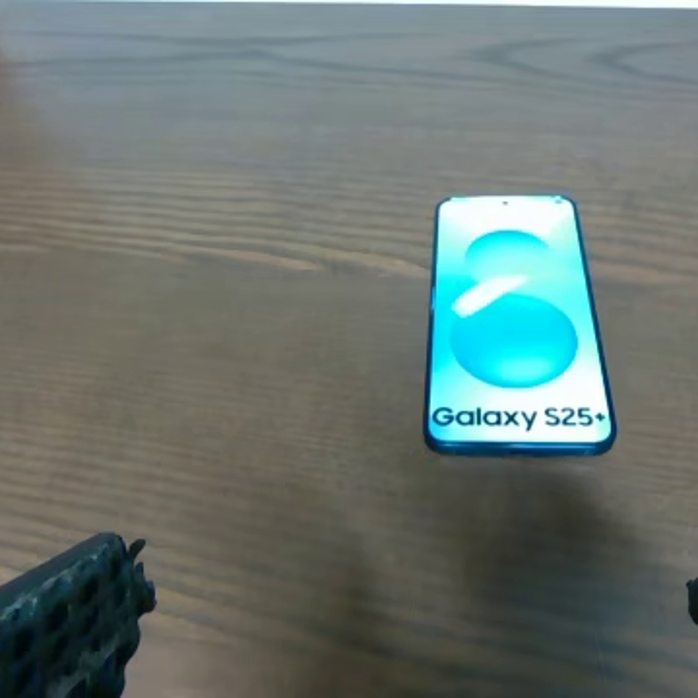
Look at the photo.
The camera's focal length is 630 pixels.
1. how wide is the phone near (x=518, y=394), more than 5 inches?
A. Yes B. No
B
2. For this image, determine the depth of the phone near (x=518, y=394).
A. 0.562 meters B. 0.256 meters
B
